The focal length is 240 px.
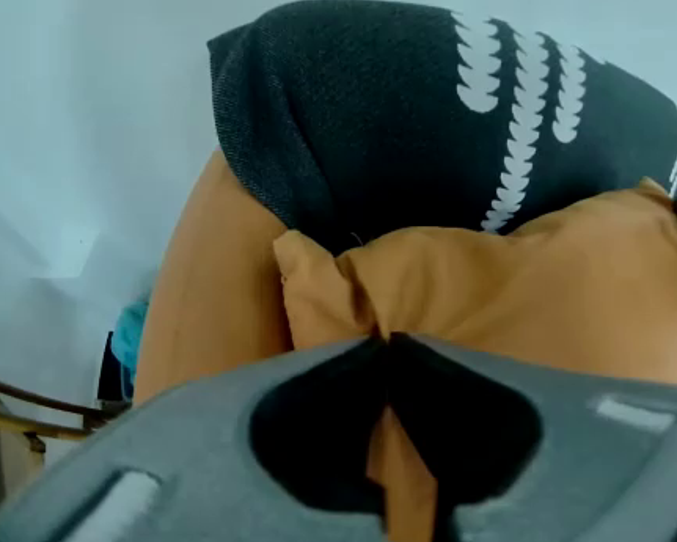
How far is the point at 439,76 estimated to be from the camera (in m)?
0.139

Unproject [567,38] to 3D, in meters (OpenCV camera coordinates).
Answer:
(0.268, -0.273, 0.112)

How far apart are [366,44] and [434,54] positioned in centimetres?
5.6

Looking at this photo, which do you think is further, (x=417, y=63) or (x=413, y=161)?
(x=413, y=161)

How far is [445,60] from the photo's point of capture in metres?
0.130

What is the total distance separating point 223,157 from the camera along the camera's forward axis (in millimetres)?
201

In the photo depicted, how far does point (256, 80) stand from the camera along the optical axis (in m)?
0.143

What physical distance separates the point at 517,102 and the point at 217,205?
285mm

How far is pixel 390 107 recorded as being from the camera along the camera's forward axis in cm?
15.8

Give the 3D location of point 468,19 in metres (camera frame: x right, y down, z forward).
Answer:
(0.100, -0.209, 0.109)

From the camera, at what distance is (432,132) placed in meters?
0.170

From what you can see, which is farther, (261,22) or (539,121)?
(539,121)

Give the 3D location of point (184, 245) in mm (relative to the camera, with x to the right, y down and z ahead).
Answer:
(-114, -15, 166)

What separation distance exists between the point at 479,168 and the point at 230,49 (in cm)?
25.1

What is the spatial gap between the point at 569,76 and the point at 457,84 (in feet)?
0.483

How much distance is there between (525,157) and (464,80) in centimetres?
11.4

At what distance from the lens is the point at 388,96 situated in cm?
15.2

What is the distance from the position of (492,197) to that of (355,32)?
0.211 m

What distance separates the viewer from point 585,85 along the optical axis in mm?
120

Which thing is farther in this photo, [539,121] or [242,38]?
[539,121]

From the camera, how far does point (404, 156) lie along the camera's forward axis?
18.5cm
